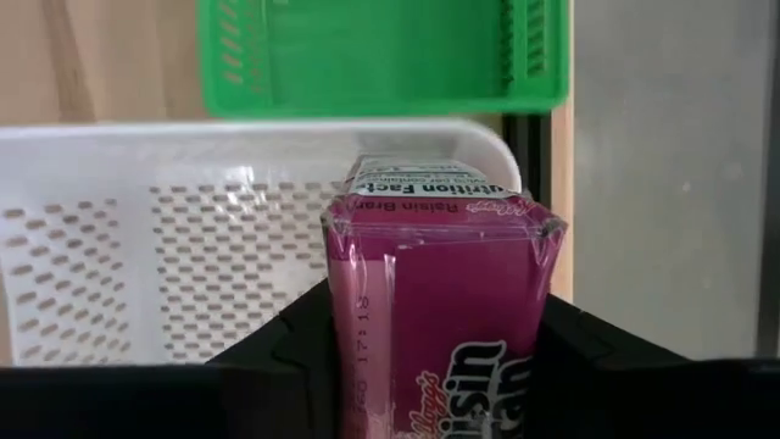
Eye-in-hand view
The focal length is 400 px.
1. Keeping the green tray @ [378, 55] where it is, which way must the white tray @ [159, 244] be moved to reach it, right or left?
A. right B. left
A
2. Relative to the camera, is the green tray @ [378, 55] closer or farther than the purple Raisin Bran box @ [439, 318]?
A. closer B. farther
B
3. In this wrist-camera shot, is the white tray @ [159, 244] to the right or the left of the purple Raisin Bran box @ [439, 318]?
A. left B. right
A
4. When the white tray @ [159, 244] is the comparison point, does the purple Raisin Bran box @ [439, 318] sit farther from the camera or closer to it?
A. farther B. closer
B
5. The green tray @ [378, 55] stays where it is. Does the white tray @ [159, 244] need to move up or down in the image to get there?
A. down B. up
B
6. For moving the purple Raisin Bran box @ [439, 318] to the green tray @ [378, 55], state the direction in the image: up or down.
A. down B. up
B
